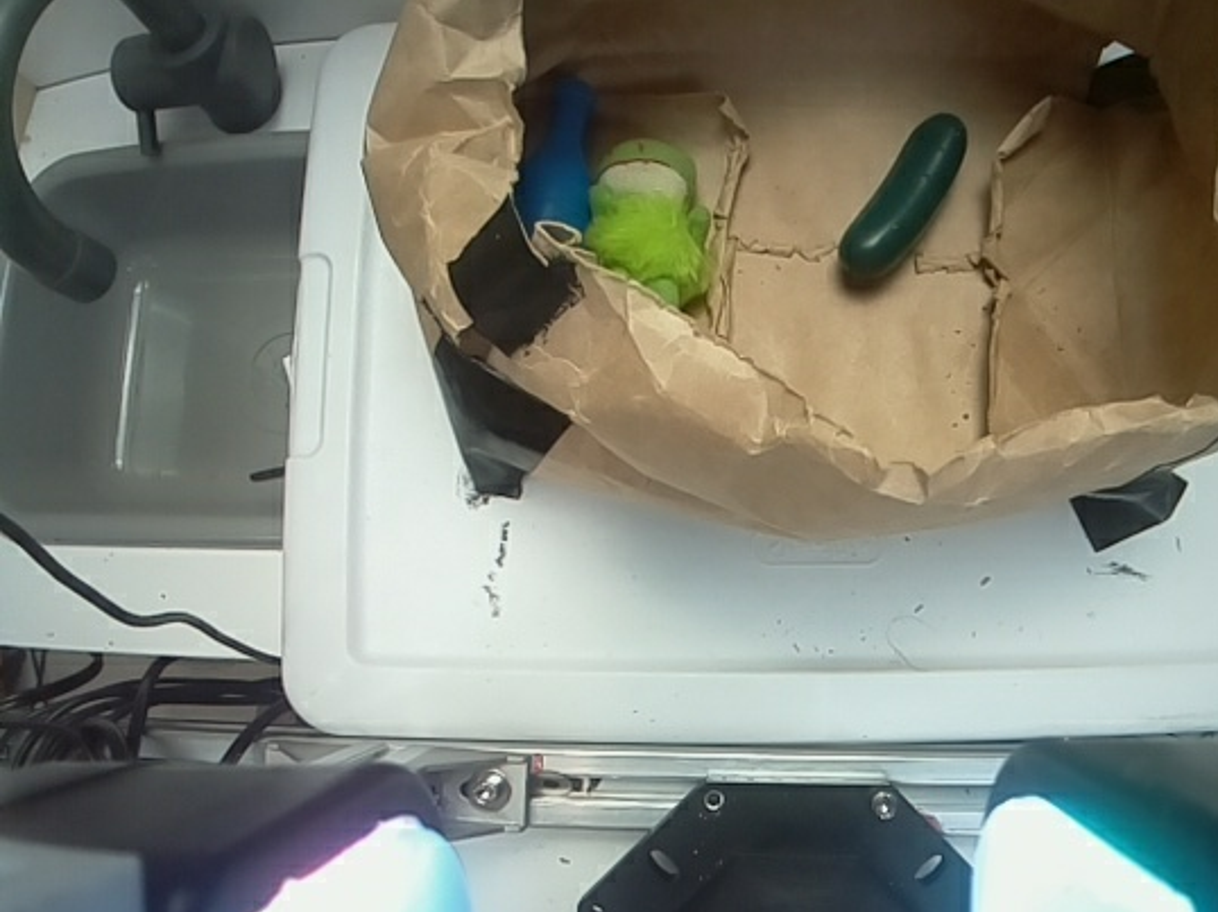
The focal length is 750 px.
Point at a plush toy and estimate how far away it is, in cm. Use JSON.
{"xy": [646, 222], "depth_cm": 25.2}
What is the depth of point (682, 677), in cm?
27.3
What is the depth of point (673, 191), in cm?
25.7
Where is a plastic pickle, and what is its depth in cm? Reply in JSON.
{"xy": [904, 198], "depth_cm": 26.5}
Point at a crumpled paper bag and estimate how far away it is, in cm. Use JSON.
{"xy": [748, 428], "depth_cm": 15.7}
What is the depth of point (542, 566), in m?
0.280
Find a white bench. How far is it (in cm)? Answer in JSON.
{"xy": [793, 632], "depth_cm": 27.5}
